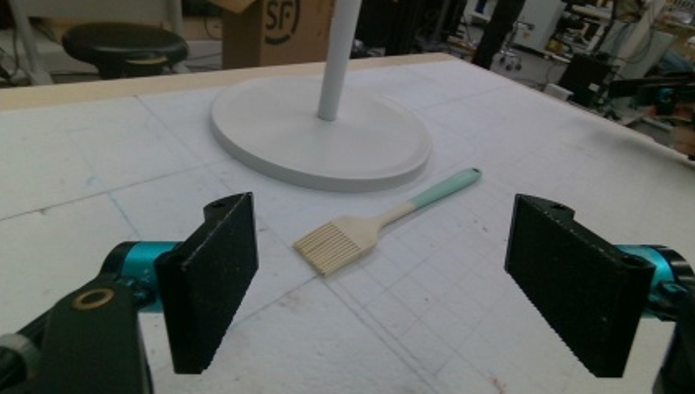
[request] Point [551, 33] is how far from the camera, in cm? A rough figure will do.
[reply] 463
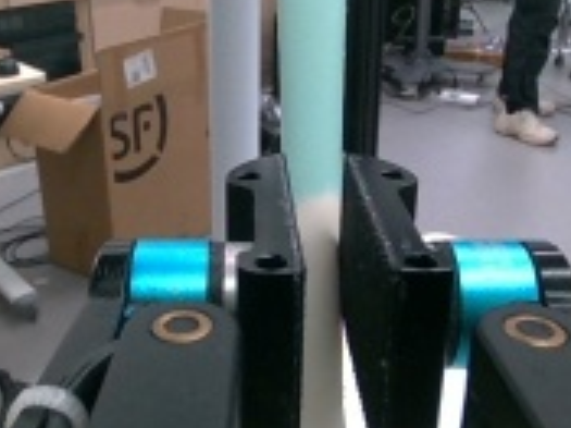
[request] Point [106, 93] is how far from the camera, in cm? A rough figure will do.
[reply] 177
